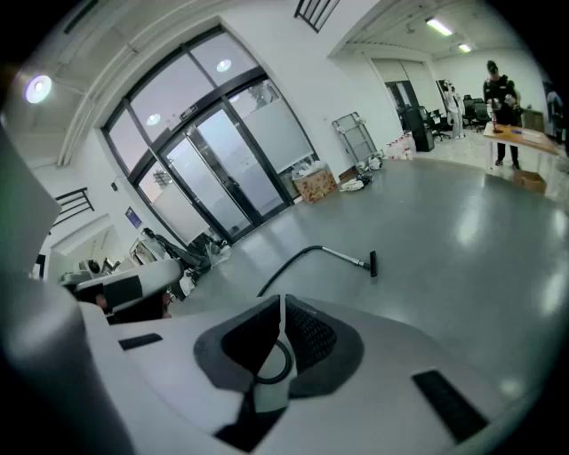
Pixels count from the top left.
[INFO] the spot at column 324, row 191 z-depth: 2.307 m.
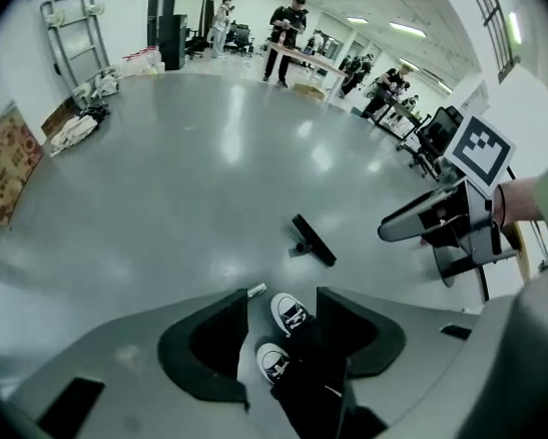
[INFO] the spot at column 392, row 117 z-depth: 2.203 m.
